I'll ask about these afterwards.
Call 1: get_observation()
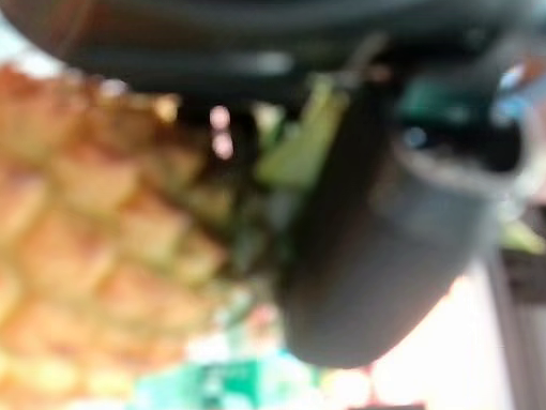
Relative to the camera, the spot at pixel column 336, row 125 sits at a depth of 6.9 centimeters.
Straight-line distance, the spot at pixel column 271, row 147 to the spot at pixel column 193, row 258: 3.9 centimeters.
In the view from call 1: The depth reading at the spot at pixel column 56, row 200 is 7.8 centimeters.
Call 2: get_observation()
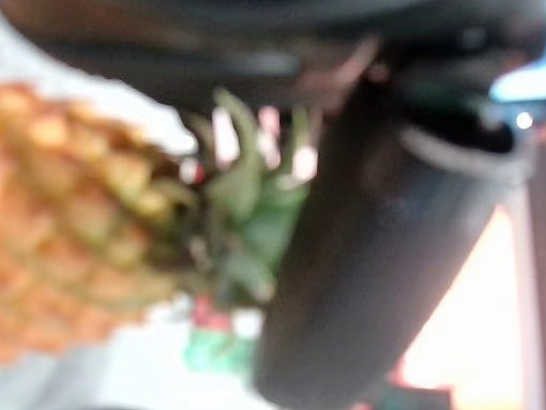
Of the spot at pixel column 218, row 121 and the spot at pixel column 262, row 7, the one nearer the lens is the spot at pixel column 262, row 7.
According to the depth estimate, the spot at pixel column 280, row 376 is 8.9 centimeters from the camera.
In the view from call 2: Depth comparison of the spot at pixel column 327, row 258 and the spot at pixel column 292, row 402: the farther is the spot at pixel column 292, row 402.
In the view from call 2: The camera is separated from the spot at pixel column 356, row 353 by 7.8 centimeters.
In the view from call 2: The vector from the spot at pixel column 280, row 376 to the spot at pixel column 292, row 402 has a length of 1.0 centimeters.
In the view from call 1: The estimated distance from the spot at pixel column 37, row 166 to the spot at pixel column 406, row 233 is 8.3 centimeters.
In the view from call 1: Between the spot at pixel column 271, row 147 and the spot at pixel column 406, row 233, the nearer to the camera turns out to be the spot at pixel column 406, row 233.
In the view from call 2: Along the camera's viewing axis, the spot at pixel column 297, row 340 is 8.2 centimeters out.
